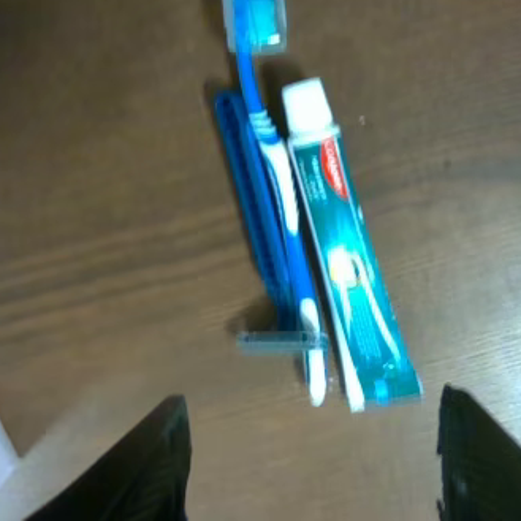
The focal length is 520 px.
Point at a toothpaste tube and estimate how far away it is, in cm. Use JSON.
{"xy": [379, 372], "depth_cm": 23.3}
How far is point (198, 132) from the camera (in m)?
0.22
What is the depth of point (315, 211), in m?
0.21
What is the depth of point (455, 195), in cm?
22.6
